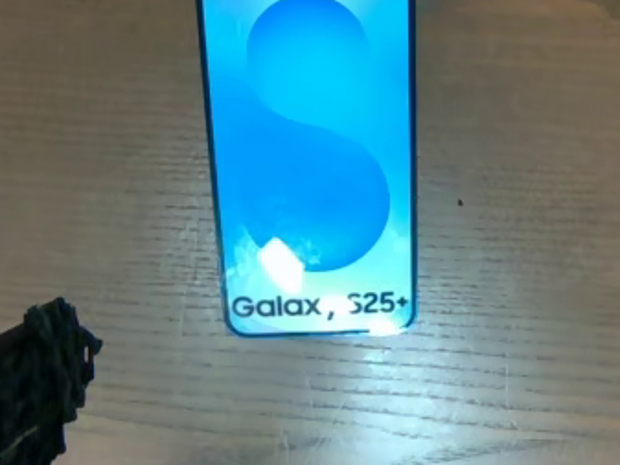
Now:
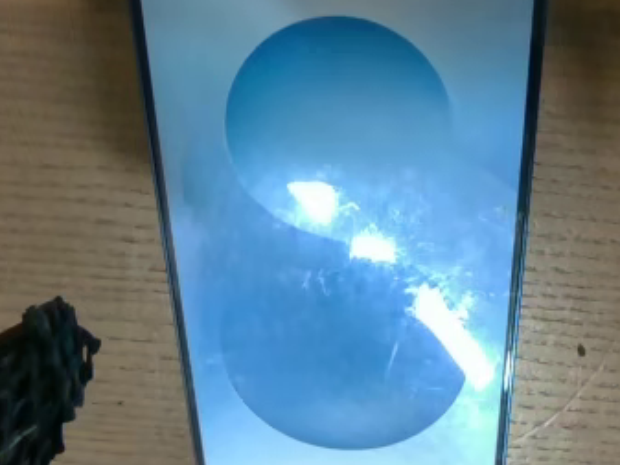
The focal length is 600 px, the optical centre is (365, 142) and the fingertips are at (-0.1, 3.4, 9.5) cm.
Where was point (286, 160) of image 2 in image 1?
[279, 82]
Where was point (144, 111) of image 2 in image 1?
[200, 56]
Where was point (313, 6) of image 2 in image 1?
out of view
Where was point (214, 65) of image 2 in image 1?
[239, 27]
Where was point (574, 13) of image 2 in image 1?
out of view
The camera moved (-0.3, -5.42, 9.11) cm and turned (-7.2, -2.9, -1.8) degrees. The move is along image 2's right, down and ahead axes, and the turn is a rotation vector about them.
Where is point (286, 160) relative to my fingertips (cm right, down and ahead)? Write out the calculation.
Same point in image 1: (279, 82)
Lens distortion: small
Corrected for the turn = (279, 82) rotated by (7.2, 2.9, 1.8) degrees = (312, 3)
Parallax in y = 3 − 160 = -157 px
Pixels from centre = 3 − 142 = -139 px
Depth = (focal length × move down − pixels from centre × move ahead) / parallax = (600 × (-5.42) − (-139) × 9.11) / (-157) = (-3252 − (-1266.29)) / (-157) = -1985.71 / (-157) = 12.6 cm
Right of the camera = (x − centre x) × depth / focal length = (286 − 365) × 12.6 / 600 = -1.7 cm
Down from the camera = (y − centre y) × depth / focal length = (160 − 142) × 12.6 / 600 = 0.4 cm
Offset = (right, down, depth) − fingertips = (-1.7, 0.4, 12.6) − (-0.1, 3.4, 9.5) = (-1.6, -3.0, 3.1) cm
If I closed now, would that point be between the fingertips? no
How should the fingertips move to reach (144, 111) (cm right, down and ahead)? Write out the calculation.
Same point in image 1: (200, 56)
Lens distortion: small
Corrected for the turn = (200, 56) rotated by (7.2, 2.9, 1.8) degrees = (232, -26)
Parallax in y = -26 − 111 = -137 px
Pixels from centre = -26 − 142 = -168 px
Depth = (focal length × move down − pixels from centre × move ahead) / parallax = (600 × (-5.42) − (-168) × 9.11) / (-137) = (-3252 − (-1530.48)) / (-137) = -1721.52 / (-137) = 12.6 cm
Right of the camera = (x − centre x) × depth / focal length = (144 − 365) × 12.6 / 600 = -4.6 cm
Down from the camera = (y − centre y) × depth / focal length = (111 − 142) × 12.6 / 600 = -0.7 cm
Offset = (right, down, depth) − fingertips = (-4.6, -0.7, 12.6) − (-0.1, 3.4, 9.5) = (-4.5, -4.1, 3.1) cm
If I closed now, would that point be between the fingertips? no
